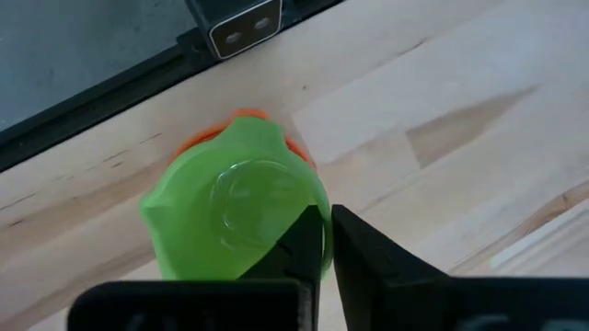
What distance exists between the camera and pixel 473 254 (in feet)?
0.780

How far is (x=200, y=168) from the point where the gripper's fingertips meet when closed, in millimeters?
60

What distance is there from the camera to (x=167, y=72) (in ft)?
0.639

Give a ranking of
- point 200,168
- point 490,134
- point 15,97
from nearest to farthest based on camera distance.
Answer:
1. point 200,168
2. point 15,97
3. point 490,134

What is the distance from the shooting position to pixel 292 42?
8.07 inches

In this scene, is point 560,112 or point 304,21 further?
point 560,112

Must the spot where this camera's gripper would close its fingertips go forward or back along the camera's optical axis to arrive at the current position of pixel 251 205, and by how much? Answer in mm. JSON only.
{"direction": "forward", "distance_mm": 28}

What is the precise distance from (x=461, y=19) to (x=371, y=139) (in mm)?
113

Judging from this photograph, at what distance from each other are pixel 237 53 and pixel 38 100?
0.421 ft

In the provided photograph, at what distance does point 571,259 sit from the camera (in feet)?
0.826

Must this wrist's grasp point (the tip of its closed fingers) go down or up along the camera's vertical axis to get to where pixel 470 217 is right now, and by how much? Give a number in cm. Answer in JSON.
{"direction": "down", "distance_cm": 2.2}

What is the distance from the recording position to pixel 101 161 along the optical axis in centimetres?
19.3

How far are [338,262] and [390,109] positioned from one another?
0.509ft

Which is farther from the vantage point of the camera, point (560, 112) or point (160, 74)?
point (560, 112)

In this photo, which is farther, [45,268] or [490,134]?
[490,134]

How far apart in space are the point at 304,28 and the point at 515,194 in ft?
0.692

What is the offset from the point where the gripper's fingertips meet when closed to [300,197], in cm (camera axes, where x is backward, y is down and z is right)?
(-2.0, -0.5, -1.0)

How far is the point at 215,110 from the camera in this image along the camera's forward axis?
20.1cm

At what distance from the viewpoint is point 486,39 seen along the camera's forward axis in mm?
225

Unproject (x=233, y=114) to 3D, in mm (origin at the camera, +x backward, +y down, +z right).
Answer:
(-203, -35, -44)

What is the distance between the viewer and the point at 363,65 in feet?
0.699

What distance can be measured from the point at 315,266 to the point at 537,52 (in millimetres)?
273

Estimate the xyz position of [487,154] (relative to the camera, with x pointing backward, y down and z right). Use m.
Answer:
(-0.233, -0.010, 0.148)

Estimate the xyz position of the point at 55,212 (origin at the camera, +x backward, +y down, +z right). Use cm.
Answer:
(-19.2, 3.0, -15.7)

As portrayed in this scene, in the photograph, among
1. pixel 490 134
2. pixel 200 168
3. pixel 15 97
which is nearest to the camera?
pixel 200 168

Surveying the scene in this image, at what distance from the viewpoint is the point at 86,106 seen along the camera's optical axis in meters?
0.190

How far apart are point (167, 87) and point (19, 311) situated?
17.5 cm
